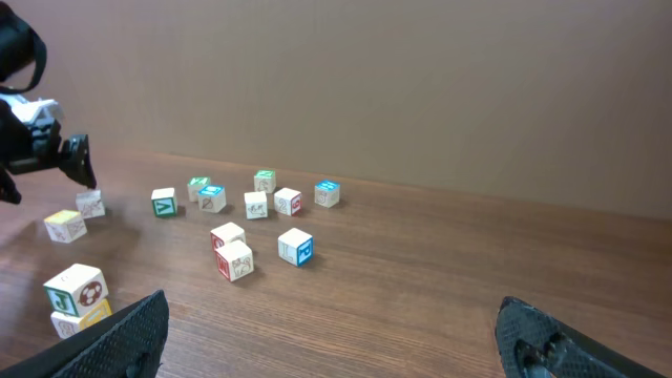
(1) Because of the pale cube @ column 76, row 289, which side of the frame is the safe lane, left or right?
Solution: right
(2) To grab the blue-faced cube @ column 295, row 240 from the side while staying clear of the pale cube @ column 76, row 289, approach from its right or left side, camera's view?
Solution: right
